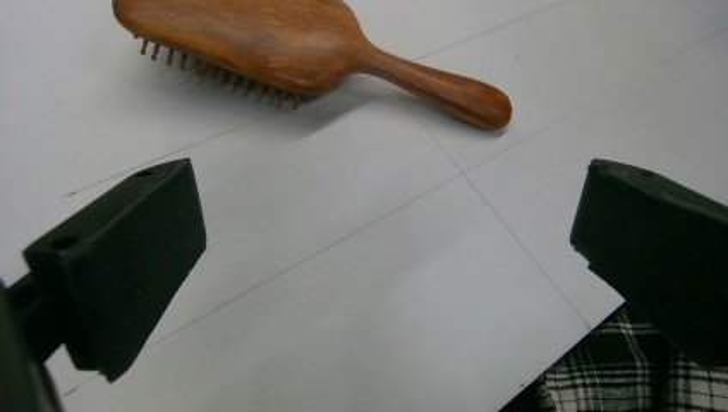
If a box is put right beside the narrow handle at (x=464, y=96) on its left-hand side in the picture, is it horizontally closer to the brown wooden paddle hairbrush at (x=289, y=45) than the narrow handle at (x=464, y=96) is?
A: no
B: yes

B

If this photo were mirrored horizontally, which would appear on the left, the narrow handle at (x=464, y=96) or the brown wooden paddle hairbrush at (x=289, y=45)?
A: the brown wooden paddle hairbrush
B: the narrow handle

B

